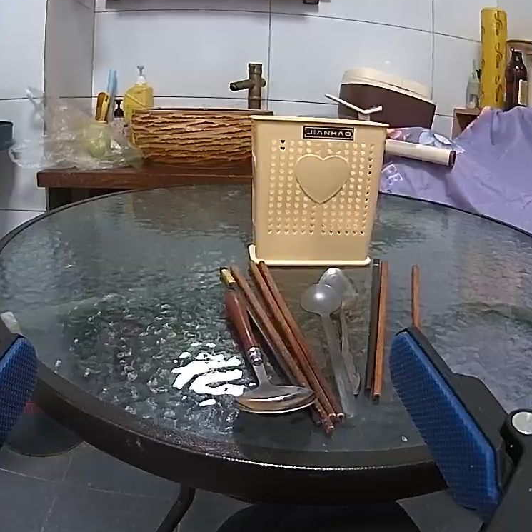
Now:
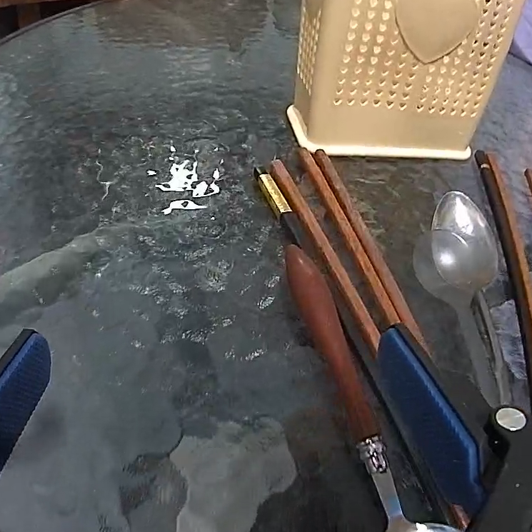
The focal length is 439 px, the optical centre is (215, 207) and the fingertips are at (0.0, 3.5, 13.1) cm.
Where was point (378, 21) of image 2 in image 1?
[286, 181]
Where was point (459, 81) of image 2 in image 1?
[346, 212]
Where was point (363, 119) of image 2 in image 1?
[287, 241]
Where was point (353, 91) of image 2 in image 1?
[278, 225]
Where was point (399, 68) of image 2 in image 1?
[304, 208]
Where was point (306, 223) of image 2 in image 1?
[242, 286]
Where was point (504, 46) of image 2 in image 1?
[375, 185]
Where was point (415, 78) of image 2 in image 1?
[316, 213]
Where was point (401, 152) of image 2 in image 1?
[318, 262]
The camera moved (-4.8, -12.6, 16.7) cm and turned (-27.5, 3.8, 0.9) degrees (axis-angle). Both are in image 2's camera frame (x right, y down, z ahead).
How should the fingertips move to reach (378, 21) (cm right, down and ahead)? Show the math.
Match in image 1: (286, 181)
Lens distortion: too large to triangulate
Depth ≈ 21.2 cm
Right of the camera ≈ 8.8 cm
Down from the camera ≈ -10.1 cm
From the fingertips = (right, down, depth) - fingertips = (8.8, -10.1, 21.2) - (0.0, 3.5, 13.1) = (8.8, -13.6, 8.1) cm
Between the fingers? no
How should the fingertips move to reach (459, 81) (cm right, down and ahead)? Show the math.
Match in image 1: (346, 212)
Lens distortion: too large to triangulate
Depth ≈ 24.0 cm
Right of the camera ≈ 15.5 cm
Down from the camera ≈ -8.0 cm
From the fingertips = (right, down, depth) - fingertips = (15.5, -8.0, 24.0) - (0.0, 3.5, 13.1) = (15.5, -11.5, 10.9) cm
Between the fingers? no
